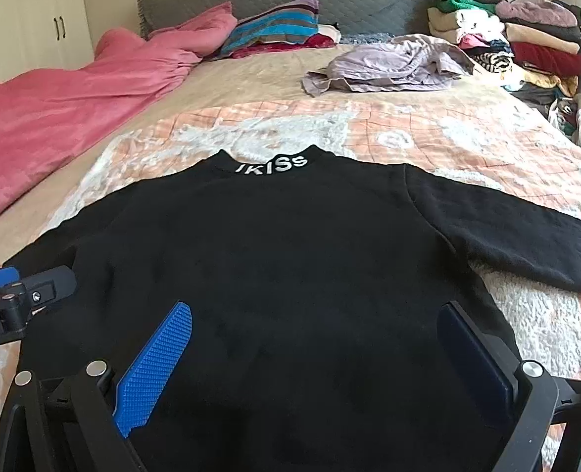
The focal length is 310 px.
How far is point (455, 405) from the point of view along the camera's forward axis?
14.0 centimetres

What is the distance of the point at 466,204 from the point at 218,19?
1.794m

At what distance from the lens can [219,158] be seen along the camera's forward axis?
397 millimetres

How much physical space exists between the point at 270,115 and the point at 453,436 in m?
0.581

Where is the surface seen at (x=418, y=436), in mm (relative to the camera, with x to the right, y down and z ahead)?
(70, 116, 135)

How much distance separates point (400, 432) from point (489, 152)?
41.2 centimetres

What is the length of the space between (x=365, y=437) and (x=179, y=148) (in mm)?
519

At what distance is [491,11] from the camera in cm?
102.8

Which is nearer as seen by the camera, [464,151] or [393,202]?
[393,202]

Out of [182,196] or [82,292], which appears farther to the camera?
[182,196]

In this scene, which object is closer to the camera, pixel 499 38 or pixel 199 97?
pixel 199 97

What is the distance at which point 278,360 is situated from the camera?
184mm

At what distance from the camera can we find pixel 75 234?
1.058 feet

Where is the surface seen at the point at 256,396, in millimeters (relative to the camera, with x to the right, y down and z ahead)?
(-22, 96, 165)

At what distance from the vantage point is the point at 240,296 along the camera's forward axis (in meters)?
0.237

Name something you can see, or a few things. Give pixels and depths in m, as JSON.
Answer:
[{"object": "white lettering", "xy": [273, 165], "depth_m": 0.376}, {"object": "peach-and-white blanket", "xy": [416, 133], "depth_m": 0.449}]

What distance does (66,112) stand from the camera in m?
0.596

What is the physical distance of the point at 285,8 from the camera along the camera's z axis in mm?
1379
